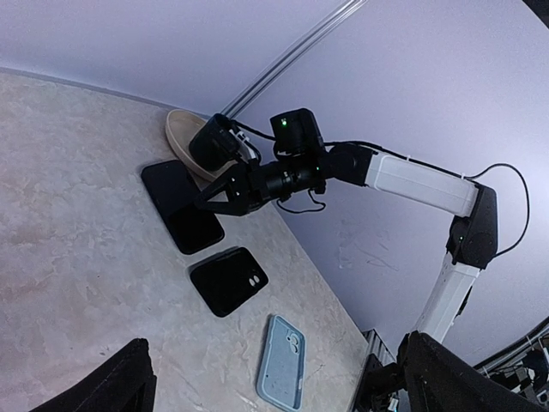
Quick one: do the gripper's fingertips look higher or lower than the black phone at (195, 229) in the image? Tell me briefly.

The gripper's fingertips are lower in the image.

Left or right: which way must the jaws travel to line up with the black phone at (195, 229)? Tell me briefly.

Left!

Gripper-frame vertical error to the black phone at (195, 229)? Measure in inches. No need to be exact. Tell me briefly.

Move 5 inches down.

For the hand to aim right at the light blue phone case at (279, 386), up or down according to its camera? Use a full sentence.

Shift down, then it points at the light blue phone case.

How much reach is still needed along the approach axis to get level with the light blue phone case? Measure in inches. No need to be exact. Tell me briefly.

Something like 6 inches.

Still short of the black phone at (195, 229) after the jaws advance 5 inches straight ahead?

Yes

